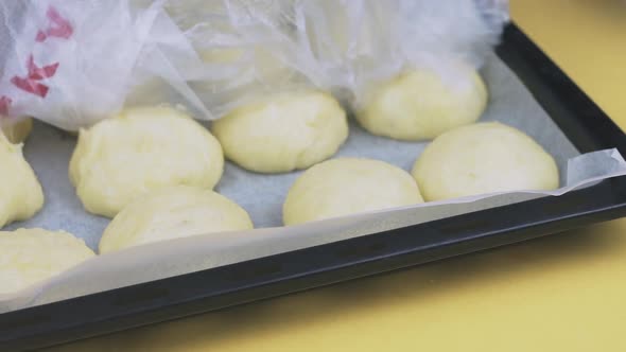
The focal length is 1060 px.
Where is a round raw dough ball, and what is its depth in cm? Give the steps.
Pixel: (142, 157)
Edge pixels: (70, 174), (216, 141)
Apparent size = √((216 - 70)² + (174 - 141)²) = 150 px
Physical size ≈ 7.2 cm
Distance from the camera = focal length × physical size / apparent size = 1060 × 7.2 / 150 = 50.9 cm
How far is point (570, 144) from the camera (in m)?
0.510
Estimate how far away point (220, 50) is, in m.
0.516
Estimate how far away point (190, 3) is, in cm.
50.7
